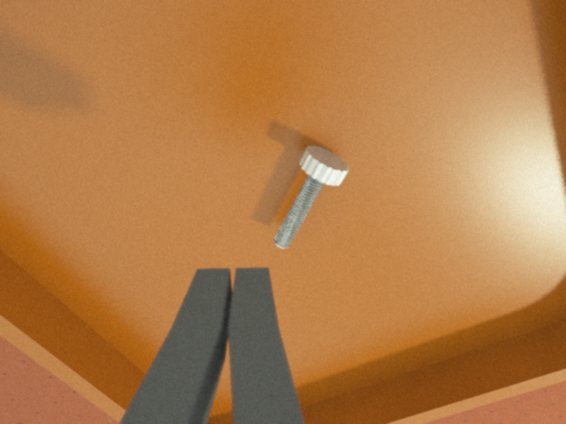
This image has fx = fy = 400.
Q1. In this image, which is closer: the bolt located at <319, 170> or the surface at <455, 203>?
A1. the bolt located at <319, 170>

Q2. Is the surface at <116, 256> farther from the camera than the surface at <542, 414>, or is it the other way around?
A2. the surface at <542, 414>

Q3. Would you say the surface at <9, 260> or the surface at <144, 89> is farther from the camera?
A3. the surface at <9, 260>

